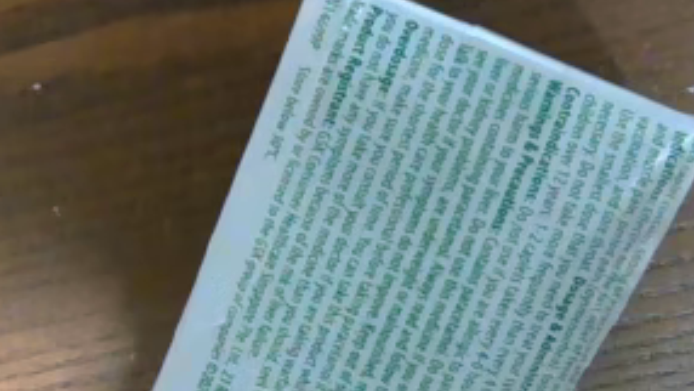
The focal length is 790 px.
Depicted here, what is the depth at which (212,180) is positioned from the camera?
0.407ft

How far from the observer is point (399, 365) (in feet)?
0.312

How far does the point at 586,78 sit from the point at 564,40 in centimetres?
2.9

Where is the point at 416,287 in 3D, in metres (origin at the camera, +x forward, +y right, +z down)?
(0.094, 0.008, 0.011)

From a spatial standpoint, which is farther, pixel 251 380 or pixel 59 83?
pixel 59 83

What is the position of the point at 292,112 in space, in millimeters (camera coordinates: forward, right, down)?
(93, -7, -10)

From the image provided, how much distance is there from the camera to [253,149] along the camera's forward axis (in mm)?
94

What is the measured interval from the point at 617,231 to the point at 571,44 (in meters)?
0.037

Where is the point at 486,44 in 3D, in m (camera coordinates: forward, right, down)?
(0.091, 0.016, -0.017)

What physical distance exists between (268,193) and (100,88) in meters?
0.043

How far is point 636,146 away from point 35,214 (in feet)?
0.299

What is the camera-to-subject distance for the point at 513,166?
92mm

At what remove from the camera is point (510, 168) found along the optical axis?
92 millimetres

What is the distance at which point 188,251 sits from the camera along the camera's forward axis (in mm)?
126

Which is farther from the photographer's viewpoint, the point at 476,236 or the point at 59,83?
the point at 59,83

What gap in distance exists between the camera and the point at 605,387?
0.422ft

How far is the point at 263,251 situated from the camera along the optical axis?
0.095 metres

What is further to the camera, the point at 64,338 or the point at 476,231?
the point at 64,338

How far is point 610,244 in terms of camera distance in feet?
0.303

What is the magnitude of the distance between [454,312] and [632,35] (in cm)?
5.3
